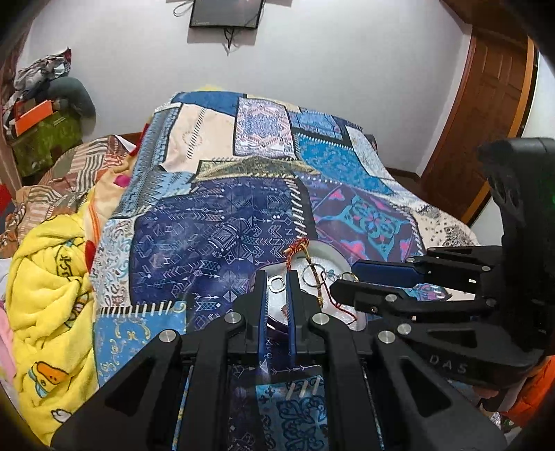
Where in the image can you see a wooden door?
[486,115]

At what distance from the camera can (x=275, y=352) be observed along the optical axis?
143 mm

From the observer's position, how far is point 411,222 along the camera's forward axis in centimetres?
30.4

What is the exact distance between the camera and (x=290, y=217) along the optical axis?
25.6 centimetres

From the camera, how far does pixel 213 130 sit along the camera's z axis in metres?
0.51

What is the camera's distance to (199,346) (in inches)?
2.53

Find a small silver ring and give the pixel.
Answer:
(276, 283)

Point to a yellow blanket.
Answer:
[49, 284]

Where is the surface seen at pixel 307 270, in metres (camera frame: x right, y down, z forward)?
(0.026, 0.042, 0.184)

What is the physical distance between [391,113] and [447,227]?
1575mm

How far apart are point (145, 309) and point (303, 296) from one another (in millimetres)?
164

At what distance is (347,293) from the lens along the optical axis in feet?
0.42

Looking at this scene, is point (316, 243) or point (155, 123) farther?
point (155, 123)

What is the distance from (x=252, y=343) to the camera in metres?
0.07

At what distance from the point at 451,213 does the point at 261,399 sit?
2.12 meters

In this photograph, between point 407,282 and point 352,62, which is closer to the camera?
point 407,282

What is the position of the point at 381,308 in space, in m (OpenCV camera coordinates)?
(0.057, 0.047, 0.101)

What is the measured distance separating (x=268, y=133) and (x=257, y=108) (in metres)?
0.14

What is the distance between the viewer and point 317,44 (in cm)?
99.0
